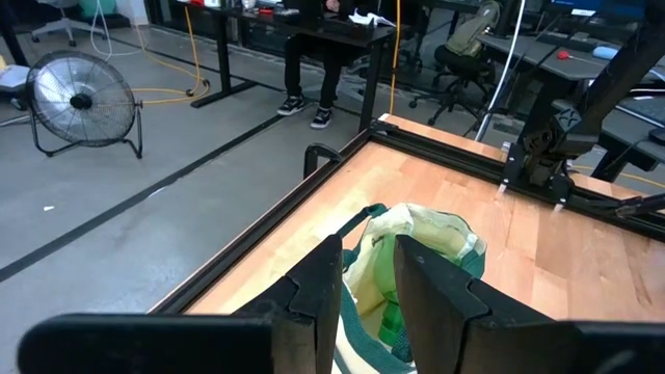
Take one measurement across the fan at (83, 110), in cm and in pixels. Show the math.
Physical size ≈ 53.7 cm
Edges: (83, 145), (85, 54)
Size in pixels = √((85 - 83)² + (145 - 54)²) = 91 px
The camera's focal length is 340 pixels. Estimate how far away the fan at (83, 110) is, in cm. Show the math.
Distance from the camera = focal length · physical size / size in pixels = 340 · 53.7 / 91 = 200.6 cm
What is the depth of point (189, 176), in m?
2.07
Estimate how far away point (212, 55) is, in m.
4.01
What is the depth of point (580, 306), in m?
0.48
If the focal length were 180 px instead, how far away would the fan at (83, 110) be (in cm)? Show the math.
Distance from the camera = focal length · physical size / size in pixels = 180 · 53.7 / 91 = 106.2 cm
